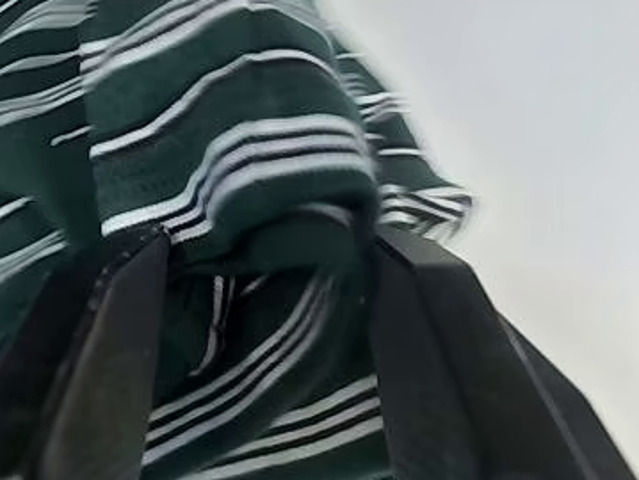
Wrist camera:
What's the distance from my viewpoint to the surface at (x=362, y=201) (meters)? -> Around 0.093 meters.
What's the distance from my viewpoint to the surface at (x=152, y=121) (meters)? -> Around 0.103 meters.
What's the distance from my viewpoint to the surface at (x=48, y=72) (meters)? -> Around 0.144 meters.
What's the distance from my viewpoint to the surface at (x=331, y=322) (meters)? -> Around 0.093 meters.
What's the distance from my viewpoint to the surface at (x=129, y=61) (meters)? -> Around 0.110 meters.
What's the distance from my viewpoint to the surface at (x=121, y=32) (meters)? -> Around 0.116 meters.
